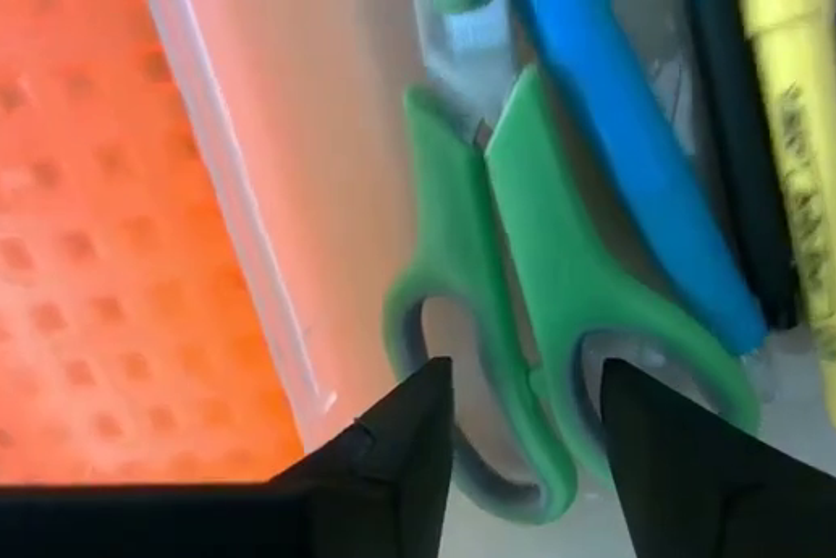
Input: In which horizontal direction in the image should the gripper be moved to increase its clearance from the yellow highlighter near [809, 193]?
(a) left
(b) right
Output: a
Input: On which side of the blue marker near [641, 178] does the gripper appear in the picture, right or left?
(a) left
(b) right
Output: a
